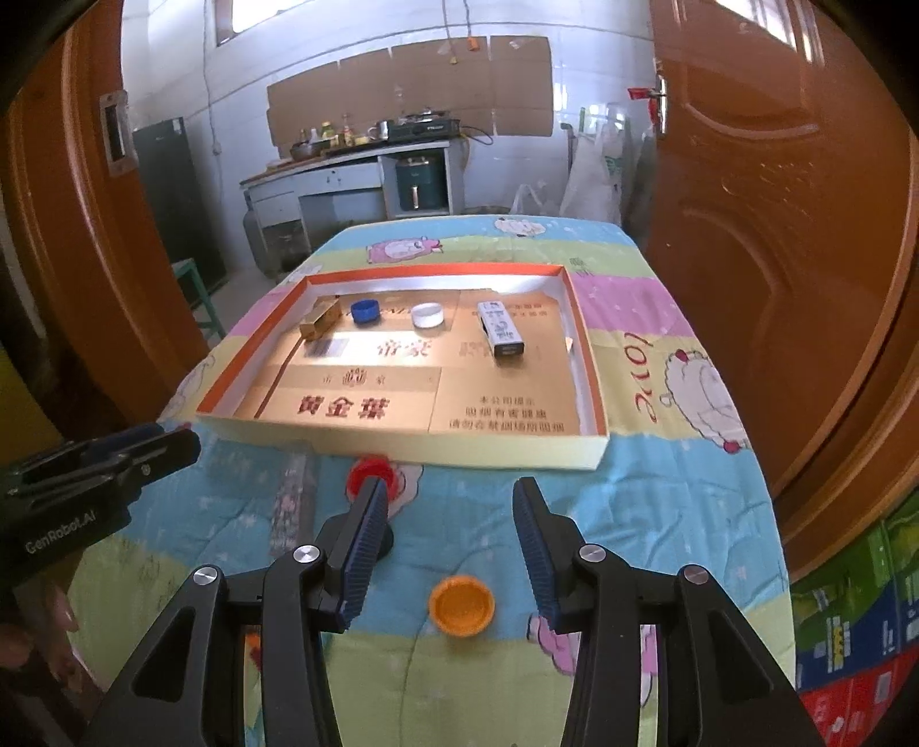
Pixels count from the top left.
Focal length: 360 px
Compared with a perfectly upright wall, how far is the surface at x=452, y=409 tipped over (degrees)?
90°
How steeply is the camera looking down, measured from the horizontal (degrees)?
41°
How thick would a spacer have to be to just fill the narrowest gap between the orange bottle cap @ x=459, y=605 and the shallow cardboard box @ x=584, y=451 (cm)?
7.0 cm
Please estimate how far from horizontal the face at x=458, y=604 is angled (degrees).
9°
